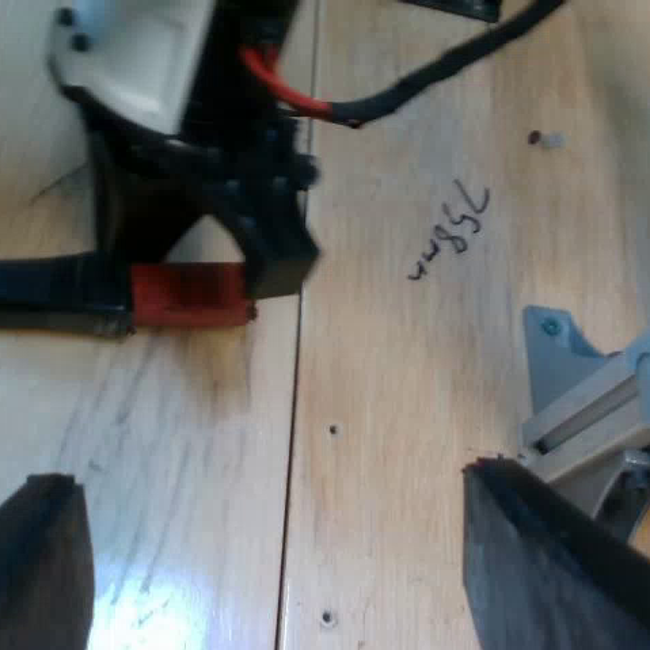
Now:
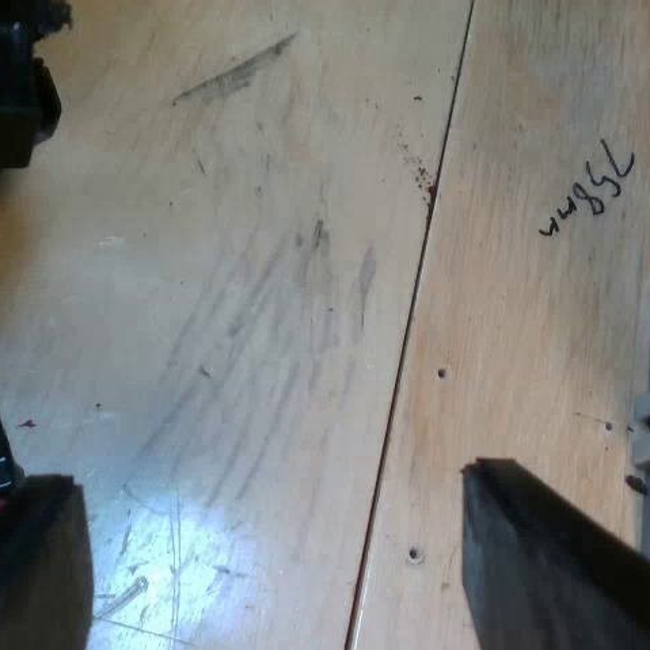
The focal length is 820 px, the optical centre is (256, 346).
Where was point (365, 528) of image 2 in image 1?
[276, 599]
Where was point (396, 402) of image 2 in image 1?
[292, 465]
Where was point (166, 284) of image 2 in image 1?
[45, 383]
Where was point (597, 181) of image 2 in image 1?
[456, 220]
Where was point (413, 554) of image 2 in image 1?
[326, 617]
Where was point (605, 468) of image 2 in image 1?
hidden
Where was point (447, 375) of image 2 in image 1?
[338, 431]
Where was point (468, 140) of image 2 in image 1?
[329, 198]
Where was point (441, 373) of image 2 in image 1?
[333, 430]
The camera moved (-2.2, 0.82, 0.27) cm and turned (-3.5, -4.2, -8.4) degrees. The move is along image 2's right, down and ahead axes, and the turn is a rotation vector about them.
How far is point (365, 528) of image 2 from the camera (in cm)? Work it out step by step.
In image 1: (276, 599)
Lens distortion: small
With the camera's turn undone = (276, 599) rotated by (3.5, 4.2, 8.4) degrees = (302, 550)
Disparity in x = 302 - 365 = -63 px
Pixels from centre = 302 - 256 = 46 px
Depth = (focal length * move right - pixels from centre * move ahead) / disparity = (820 * (-2.2) - 46 * 0.27) / (-63) = (-1804 - 12.42) / (-63) = -1816.42 / (-63) = 28.8 cm
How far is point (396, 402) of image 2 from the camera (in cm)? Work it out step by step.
In image 1: (292, 465)
Lens distortion: small
With the camera's turn undone = (292, 465) rotated by (3.5, 4.2, 8.4) degrees = (338, 423)
Disparity in x = 338 - 396 = -58 px
Pixels from centre = 338 - 256 = 82 px
Depth = (focal length * move right - pixels from centre * move ahead) / disparity = (820 * (-2.2) - 82 * 0.27) / (-58) = (-1804 - 22.14) / (-58) = -1826.14 / (-58) = 31.5 cm
